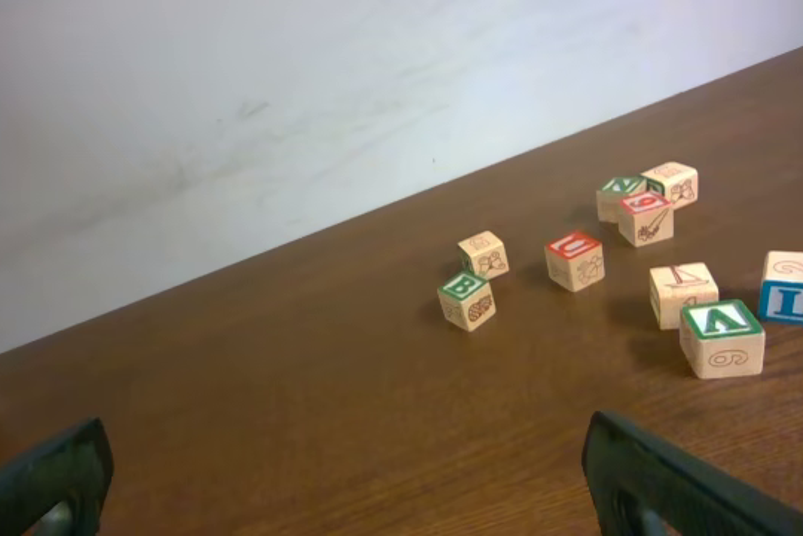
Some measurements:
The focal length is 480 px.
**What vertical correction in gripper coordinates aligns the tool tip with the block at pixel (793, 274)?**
Down by 0.050 meters.

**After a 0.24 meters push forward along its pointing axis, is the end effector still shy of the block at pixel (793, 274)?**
Nope.

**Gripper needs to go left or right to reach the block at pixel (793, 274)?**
right

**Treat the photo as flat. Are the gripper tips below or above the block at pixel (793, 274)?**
Below.

